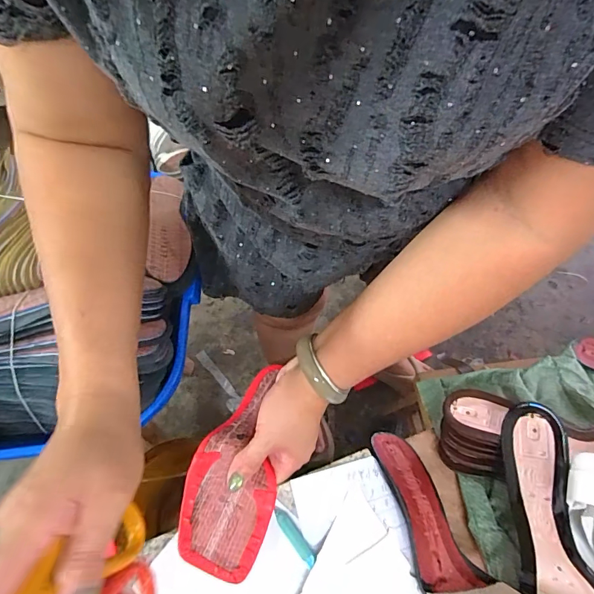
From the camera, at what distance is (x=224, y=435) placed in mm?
408

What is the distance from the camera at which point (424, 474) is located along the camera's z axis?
0.42m

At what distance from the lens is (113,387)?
0.884ft

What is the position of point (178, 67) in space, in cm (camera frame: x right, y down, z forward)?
(-5.4, -10.4, 19.2)

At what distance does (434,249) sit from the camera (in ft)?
0.99

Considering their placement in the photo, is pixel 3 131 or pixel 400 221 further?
pixel 3 131

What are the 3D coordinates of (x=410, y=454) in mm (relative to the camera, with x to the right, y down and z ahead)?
(122, 170, 434)

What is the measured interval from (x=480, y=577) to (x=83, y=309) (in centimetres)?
40.2

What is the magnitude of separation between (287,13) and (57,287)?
237mm

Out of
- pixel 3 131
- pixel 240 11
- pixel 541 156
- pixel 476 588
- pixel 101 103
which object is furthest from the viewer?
pixel 3 131

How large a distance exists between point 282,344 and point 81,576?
2.538 ft

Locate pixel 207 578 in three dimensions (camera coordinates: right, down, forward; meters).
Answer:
(-0.077, 0.244, 0.354)

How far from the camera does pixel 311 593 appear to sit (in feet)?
1.10

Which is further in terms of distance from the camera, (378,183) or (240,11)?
(378,183)

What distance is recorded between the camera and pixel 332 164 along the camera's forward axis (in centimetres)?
23.9

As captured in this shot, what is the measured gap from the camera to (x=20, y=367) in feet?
1.62

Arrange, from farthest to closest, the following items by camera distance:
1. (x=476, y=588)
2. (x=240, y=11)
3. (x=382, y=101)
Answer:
(x=476, y=588)
(x=382, y=101)
(x=240, y=11)

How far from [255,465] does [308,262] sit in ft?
0.79

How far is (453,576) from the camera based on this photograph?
351 mm

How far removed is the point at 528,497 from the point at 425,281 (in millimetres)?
212

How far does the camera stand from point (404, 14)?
0.16 meters

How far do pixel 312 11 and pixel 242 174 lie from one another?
0.13 meters

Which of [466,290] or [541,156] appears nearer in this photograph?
[541,156]
